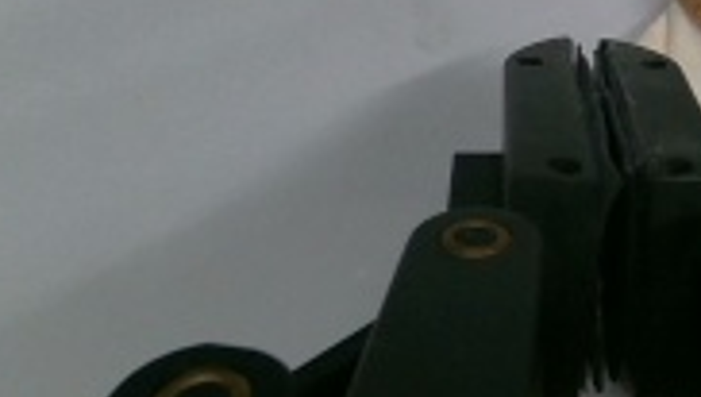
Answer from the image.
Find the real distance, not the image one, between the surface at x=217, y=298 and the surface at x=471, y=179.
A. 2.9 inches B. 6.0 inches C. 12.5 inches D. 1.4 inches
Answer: D
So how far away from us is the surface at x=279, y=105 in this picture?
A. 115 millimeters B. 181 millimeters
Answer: A
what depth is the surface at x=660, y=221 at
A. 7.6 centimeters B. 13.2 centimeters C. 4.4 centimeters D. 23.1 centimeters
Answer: A
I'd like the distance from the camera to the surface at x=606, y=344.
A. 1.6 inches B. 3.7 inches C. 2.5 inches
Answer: B
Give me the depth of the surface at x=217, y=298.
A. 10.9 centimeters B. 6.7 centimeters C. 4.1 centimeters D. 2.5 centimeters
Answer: A
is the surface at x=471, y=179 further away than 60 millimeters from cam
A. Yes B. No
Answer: A
